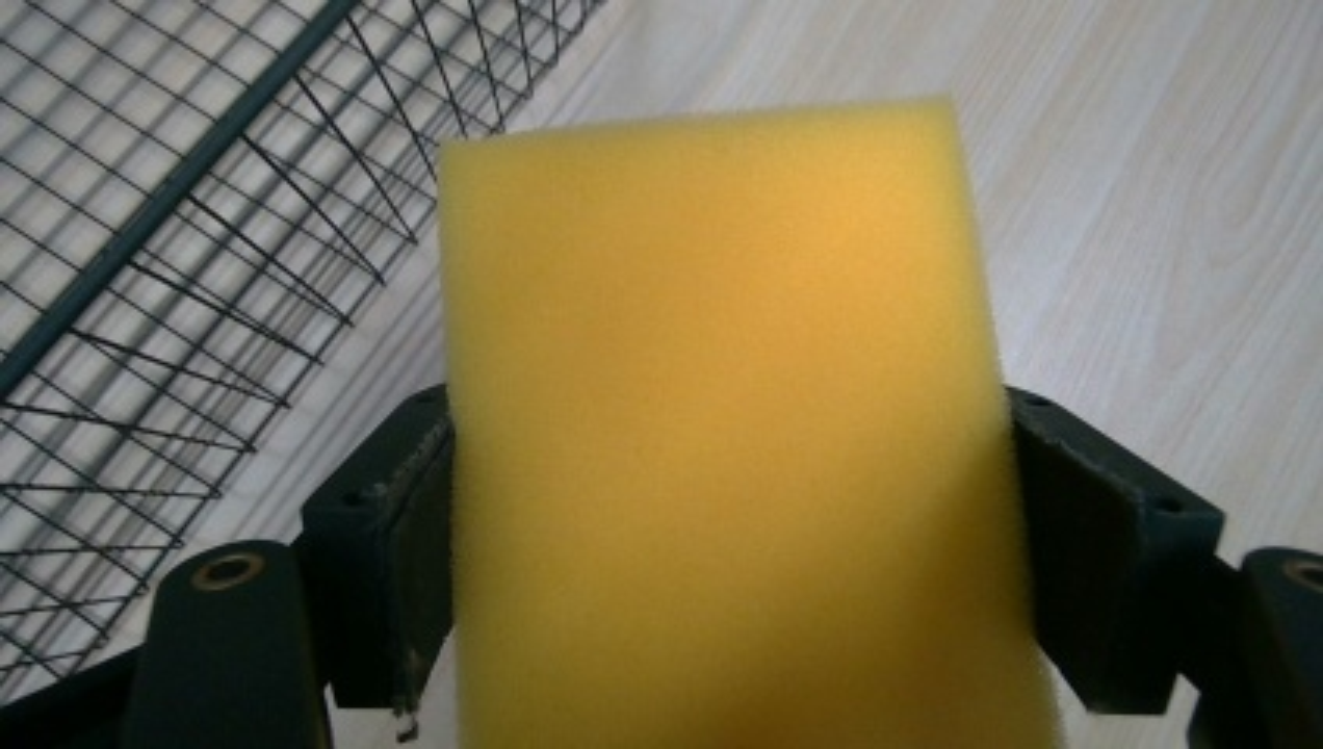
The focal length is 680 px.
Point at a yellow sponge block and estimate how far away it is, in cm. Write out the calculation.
Location: (719, 422)
Edges: (457, 449), (1009, 423)
Span in pixels = sqrt((1009 - 457)**2 + (449 - 423)**2) = 553 px
Physical span ~ 6.9 cm
Depth = focal length * physical span / span in pixels = 680 * 6.9 / 553 = 8.5 cm
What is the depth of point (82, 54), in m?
0.187
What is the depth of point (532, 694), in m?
0.078
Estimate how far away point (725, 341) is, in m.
0.083
